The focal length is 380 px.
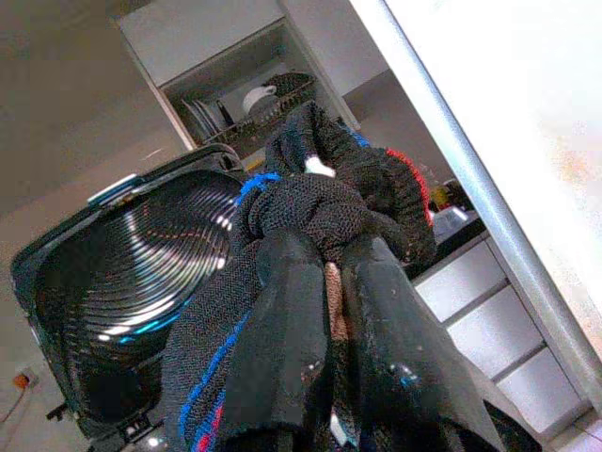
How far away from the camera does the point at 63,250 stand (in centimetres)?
65.9

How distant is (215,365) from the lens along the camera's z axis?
3.85 inches

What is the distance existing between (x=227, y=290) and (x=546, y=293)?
264mm

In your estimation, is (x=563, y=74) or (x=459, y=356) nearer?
(x=459, y=356)

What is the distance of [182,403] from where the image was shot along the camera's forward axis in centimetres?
9.8

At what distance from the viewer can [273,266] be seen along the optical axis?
84mm

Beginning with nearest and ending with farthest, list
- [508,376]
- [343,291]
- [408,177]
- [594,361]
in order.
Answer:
[343,291]
[408,177]
[594,361]
[508,376]

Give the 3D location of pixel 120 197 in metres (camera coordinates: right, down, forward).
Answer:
(-0.318, -0.039, 0.678)

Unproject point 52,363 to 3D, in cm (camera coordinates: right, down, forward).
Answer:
(-43.6, 25.5, 66.9)

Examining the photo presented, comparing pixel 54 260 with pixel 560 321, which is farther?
pixel 54 260

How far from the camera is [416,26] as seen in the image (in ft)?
0.851

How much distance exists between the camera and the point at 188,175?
69.9cm

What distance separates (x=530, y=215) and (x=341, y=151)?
0.618ft

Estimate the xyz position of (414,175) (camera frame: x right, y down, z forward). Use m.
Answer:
(0.041, -0.016, 0.135)

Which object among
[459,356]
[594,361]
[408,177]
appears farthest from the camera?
[594,361]

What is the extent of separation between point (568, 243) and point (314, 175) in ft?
0.701

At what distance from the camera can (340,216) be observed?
0.102 metres

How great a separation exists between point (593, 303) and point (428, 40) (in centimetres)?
20.7

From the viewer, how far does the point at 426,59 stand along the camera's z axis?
10.45 inches

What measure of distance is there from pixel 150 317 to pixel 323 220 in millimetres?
656

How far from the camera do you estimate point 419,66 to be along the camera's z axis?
0.270 m

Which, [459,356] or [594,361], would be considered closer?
[459,356]

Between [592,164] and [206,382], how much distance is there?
0.727 ft
